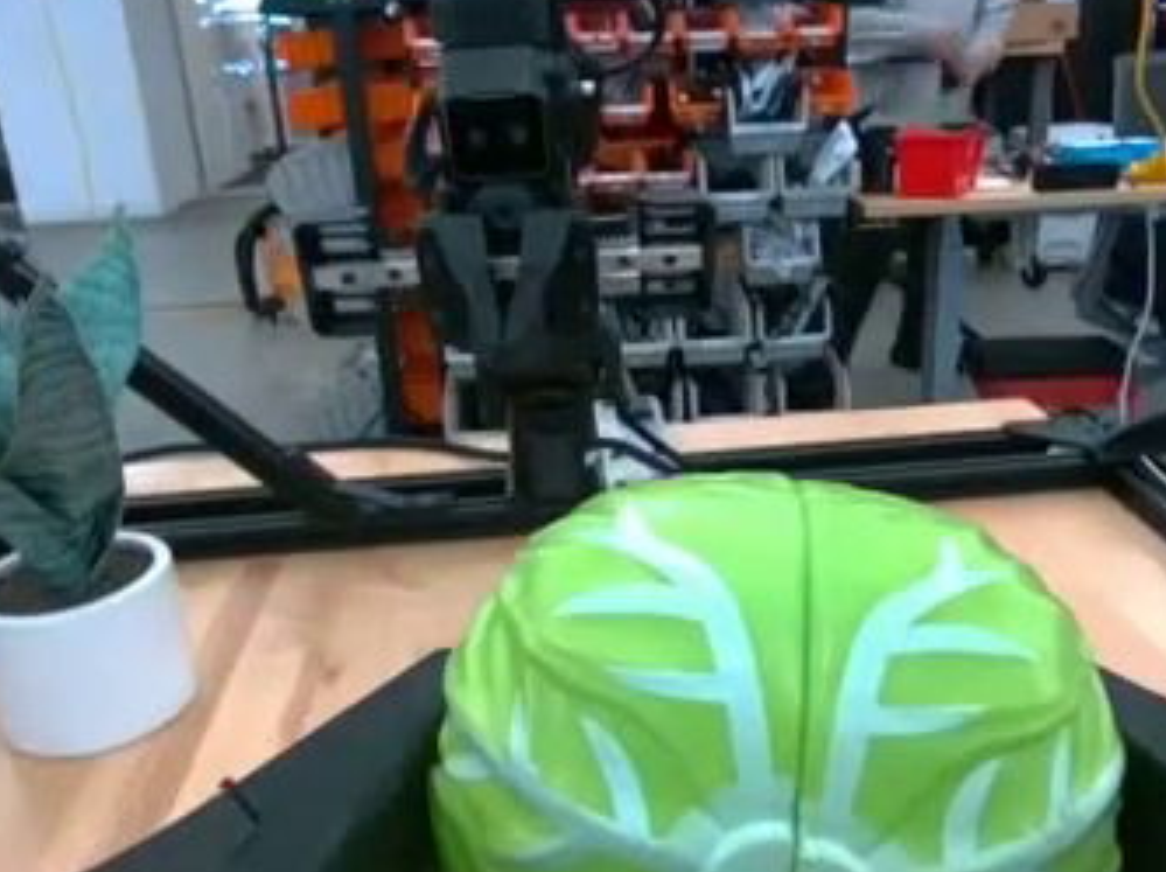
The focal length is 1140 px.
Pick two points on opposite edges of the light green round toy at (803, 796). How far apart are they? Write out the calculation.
True span ≈ 4.9 cm
Edges: (435, 796), (1115, 796)
Span in the image = 1115 - 435 = 680 px
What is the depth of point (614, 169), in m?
2.365
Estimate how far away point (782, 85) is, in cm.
228.8
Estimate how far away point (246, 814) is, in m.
0.071
